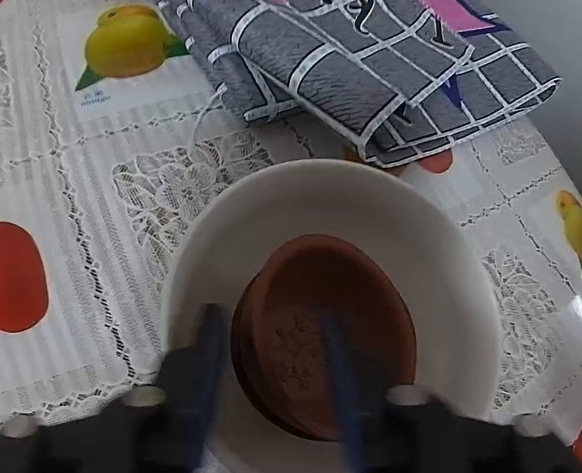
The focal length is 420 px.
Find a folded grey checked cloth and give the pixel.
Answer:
(349,44)

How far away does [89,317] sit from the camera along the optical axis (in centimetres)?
15.9

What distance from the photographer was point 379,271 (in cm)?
14.6

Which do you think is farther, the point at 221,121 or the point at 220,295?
the point at 221,121

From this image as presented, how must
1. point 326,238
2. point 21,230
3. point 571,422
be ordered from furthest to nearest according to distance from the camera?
1. point 571,422
2. point 21,230
3. point 326,238

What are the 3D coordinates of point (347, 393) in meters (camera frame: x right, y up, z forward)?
(0.012, -0.032, 0.082)

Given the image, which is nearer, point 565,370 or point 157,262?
point 157,262

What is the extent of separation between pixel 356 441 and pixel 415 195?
10.9 centimetres

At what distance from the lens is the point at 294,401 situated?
0.115 m

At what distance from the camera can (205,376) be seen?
3.38 inches

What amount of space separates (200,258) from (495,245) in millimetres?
186

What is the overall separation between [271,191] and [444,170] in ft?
0.485

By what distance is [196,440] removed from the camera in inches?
2.79

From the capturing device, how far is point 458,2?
289 mm

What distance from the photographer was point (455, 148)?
0.258 m

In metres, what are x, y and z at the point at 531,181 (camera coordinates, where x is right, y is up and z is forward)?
(0.177, 0.038, 0.269)

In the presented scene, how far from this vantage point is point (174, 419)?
0.241ft

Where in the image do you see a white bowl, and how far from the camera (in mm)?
(445, 255), 160 mm

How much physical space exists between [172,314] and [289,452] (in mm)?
58
